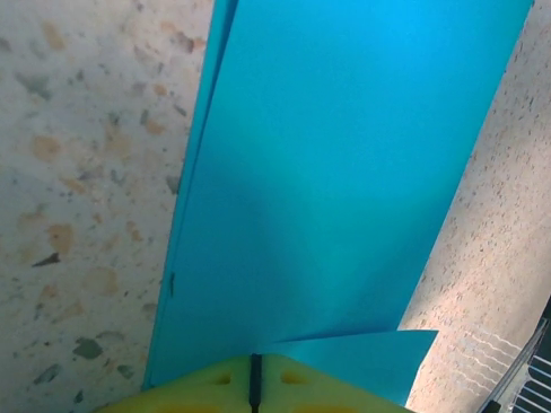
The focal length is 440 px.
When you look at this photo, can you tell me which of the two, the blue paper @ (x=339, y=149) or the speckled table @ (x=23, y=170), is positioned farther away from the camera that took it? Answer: When the blue paper @ (x=339, y=149) and the speckled table @ (x=23, y=170) are compared by camera distance, the farther is the blue paper.
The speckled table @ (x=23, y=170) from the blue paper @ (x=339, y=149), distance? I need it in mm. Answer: distance from the speckled table @ (x=23, y=170) to the blue paper @ (x=339, y=149) is roughly 58 millimetres
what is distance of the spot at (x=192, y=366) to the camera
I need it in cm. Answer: Seen from the camera, the spot at (x=192, y=366) lies at a depth of 7.8 centimetres.
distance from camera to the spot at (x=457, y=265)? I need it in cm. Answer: The distance between the lens and the spot at (x=457, y=265) is 18.9 centimetres.
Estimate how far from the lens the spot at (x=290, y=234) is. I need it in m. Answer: From where the picture was taken, the spot at (x=290, y=234) is about 0.086 metres away.
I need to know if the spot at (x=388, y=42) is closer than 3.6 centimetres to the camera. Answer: No.
